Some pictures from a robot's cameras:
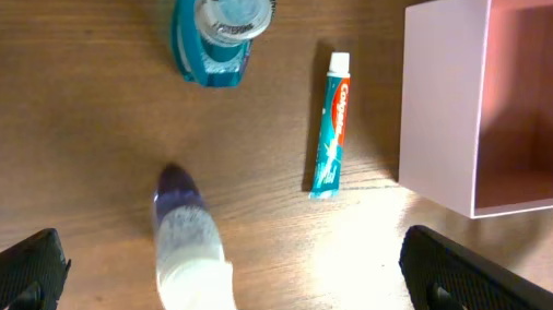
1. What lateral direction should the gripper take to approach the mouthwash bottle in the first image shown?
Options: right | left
left
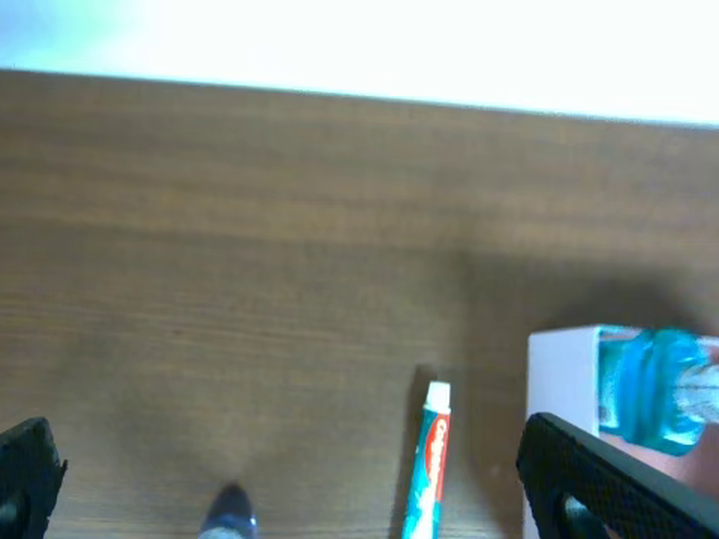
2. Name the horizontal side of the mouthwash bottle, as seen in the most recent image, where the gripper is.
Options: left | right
left
